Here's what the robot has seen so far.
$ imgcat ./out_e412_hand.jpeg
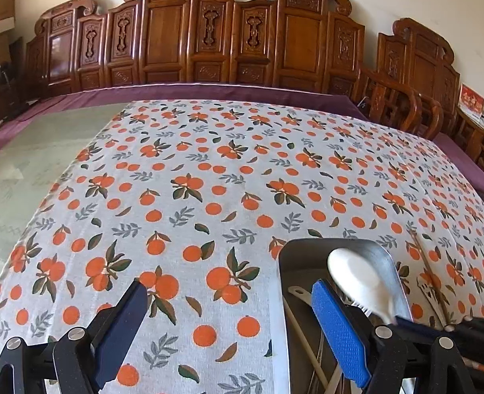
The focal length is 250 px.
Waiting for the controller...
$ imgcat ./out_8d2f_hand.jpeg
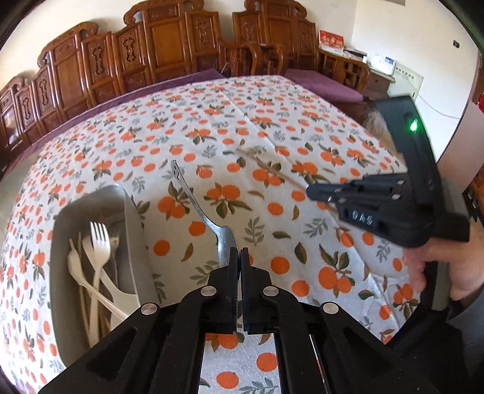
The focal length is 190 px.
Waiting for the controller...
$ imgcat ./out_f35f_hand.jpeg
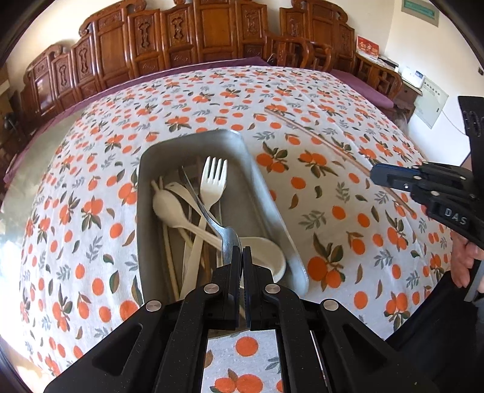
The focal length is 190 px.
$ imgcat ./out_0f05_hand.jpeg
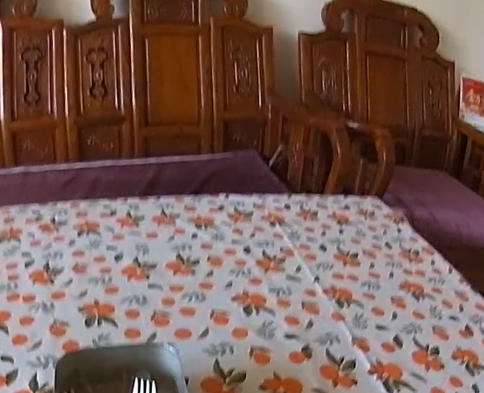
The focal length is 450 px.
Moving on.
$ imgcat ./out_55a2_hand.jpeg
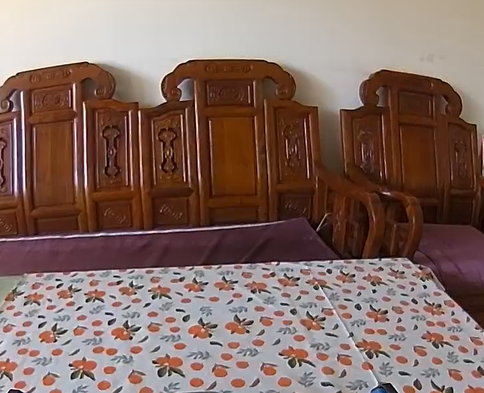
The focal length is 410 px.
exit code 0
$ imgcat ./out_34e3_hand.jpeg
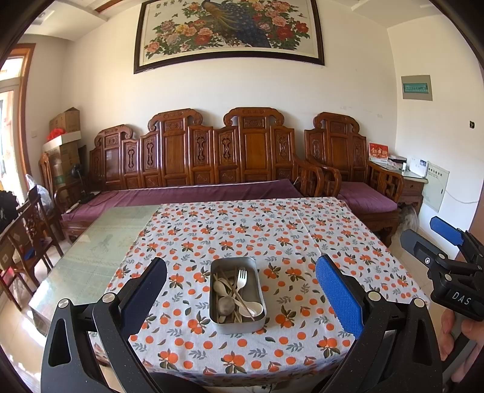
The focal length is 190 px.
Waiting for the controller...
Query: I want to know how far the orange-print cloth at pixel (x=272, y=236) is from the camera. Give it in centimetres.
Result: Roughly 68.3 centimeters.
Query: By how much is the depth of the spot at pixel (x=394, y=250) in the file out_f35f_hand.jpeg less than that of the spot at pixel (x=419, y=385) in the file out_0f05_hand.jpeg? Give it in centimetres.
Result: 29.5 centimeters.
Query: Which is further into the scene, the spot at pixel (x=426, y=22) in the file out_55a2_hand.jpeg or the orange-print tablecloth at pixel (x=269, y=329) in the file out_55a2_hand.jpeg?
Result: The spot at pixel (x=426, y=22) in the file out_55a2_hand.jpeg.
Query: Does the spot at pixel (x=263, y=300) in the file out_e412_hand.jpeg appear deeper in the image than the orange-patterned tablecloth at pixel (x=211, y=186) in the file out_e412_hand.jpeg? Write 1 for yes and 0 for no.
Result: 0
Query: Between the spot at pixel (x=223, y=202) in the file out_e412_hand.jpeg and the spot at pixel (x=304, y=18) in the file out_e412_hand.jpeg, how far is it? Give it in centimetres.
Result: Roughly 120.3 centimeters.
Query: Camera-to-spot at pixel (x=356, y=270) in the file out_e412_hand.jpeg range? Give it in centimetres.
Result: Roughly 15.3 centimeters.
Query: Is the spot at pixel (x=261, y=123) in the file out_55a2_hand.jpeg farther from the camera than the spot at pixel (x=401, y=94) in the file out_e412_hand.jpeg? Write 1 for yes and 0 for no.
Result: 1
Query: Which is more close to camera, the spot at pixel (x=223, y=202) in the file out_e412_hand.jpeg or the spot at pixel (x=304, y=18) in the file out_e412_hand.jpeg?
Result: The spot at pixel (x=223, y=202) in the file out_e412_hand.jpeg.
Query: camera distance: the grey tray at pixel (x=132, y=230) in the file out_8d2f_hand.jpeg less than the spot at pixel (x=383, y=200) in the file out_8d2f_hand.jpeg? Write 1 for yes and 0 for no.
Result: 0
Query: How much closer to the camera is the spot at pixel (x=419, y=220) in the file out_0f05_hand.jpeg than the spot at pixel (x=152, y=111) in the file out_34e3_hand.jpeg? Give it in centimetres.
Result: 25.1 centimeters.
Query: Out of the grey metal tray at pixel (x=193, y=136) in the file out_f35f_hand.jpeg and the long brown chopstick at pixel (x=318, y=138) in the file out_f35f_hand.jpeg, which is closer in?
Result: The grey metal tray.
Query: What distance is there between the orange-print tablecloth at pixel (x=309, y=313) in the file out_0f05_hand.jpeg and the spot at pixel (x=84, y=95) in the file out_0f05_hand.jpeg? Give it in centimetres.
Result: Roughly 113.4 centimeters.
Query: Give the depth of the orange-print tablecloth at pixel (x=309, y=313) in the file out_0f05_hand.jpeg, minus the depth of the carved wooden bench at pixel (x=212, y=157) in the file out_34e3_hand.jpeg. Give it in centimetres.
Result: -94.0 centimeters.
